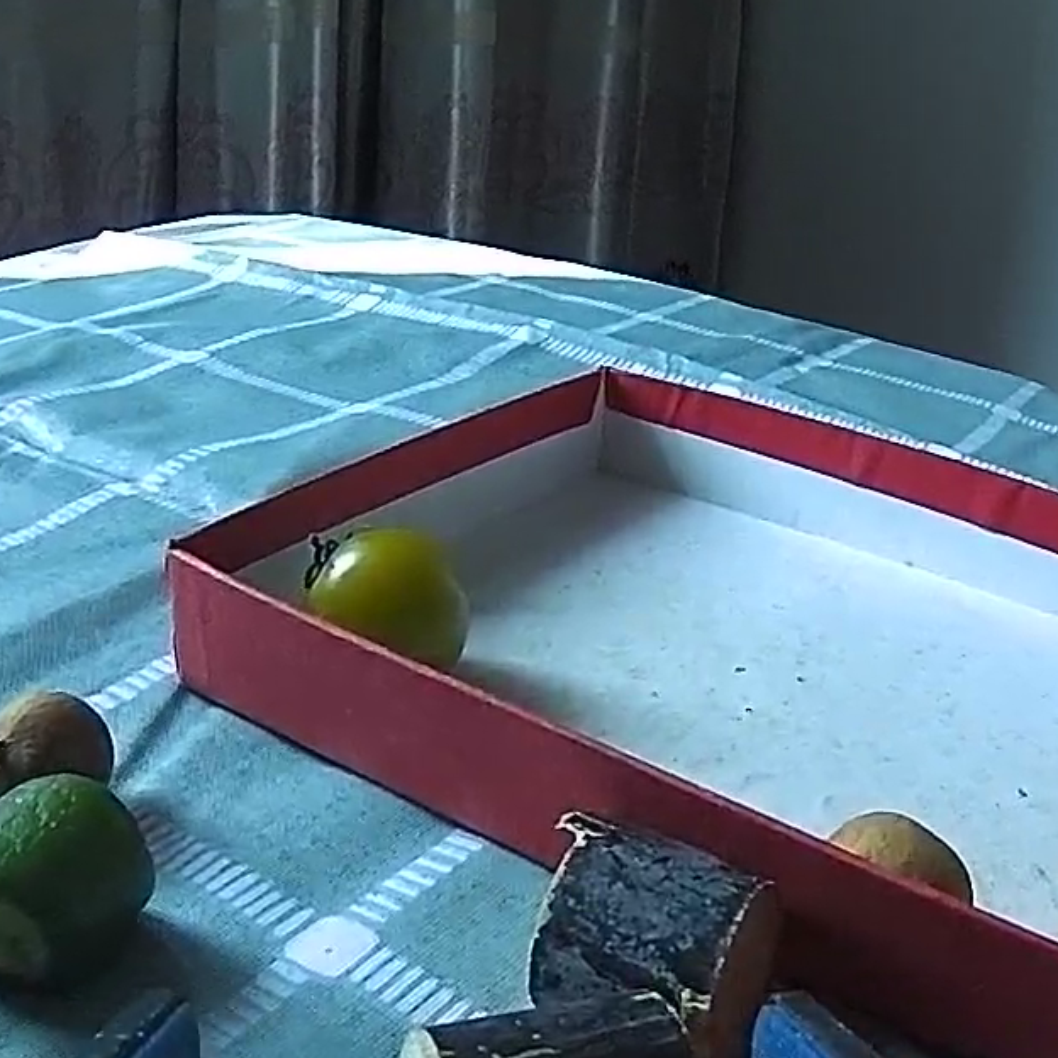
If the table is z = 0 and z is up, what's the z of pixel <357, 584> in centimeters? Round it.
It's 3 cm up.
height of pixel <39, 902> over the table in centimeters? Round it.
Its height is 2 cm.
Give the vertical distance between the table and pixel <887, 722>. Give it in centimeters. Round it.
It's 0 cm up.
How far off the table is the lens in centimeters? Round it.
It's 15 cm up.
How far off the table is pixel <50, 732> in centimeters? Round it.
It's 2 cm up.
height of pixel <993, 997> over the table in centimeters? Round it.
It's 2 cm up.
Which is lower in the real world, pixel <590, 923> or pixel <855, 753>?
It's pixel <855, 753>.
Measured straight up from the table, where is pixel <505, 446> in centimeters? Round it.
Its height is 2 cm.
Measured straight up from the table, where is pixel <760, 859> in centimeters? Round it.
Its height is 3 cm.
